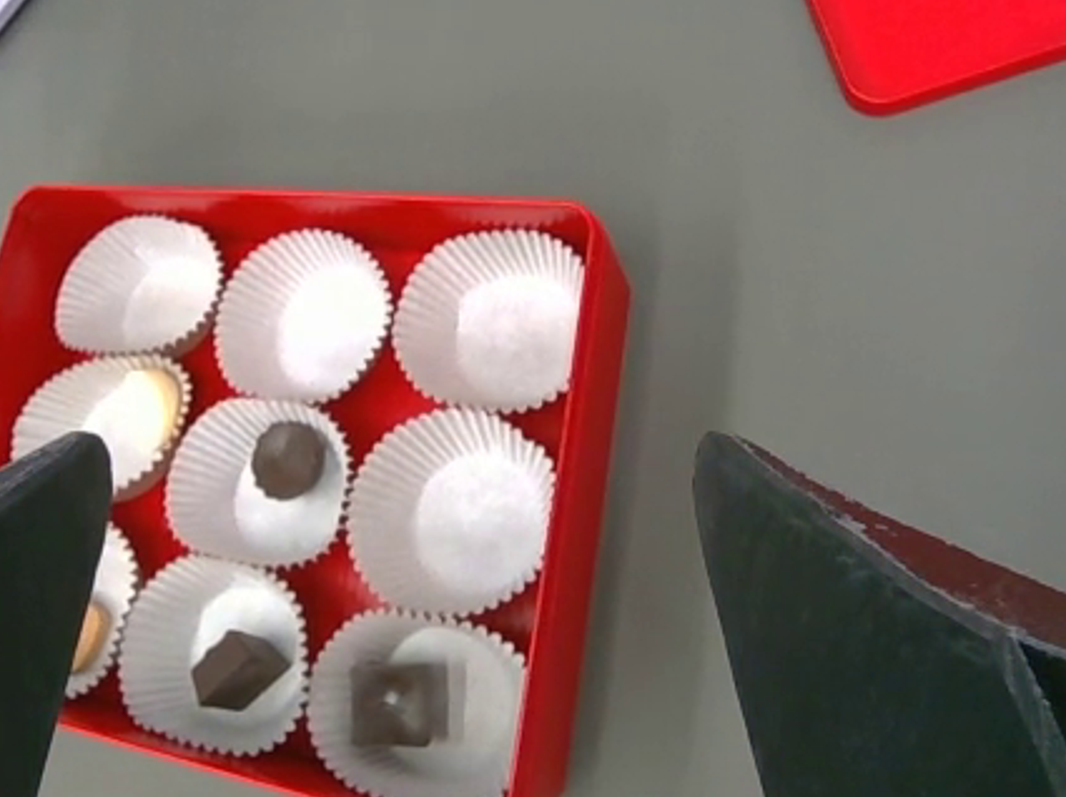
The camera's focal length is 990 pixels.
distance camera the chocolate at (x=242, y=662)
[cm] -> 34.9 cm
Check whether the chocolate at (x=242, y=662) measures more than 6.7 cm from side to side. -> no
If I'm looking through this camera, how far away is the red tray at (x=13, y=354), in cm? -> 41.0 cm
